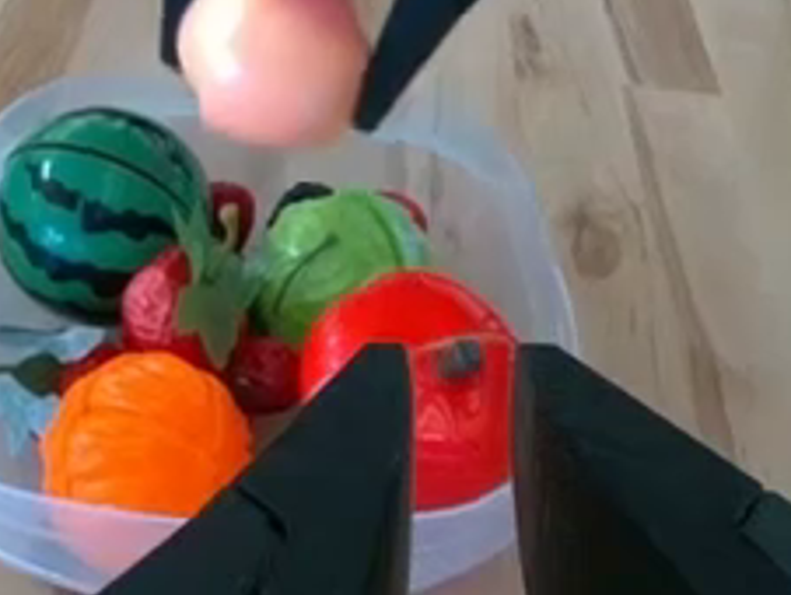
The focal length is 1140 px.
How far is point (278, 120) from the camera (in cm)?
27.1
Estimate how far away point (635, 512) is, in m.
0.072
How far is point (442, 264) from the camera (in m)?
0.378
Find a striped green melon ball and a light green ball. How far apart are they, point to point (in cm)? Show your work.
Striped green melon ball: at (99, 190), depth: about 30.7 cm
Light green ball: at (341, 236), depth: about 30.2 cm
Offset in the image plane: about 6.7 cm
Depth offset = 30.7 - 30.2 = 0.5 cm
Distance = sqrt(offset in the image plane^2 + depth offset^2) = sqrt(6.7^2 + 0.5^2) = 6.7 cm
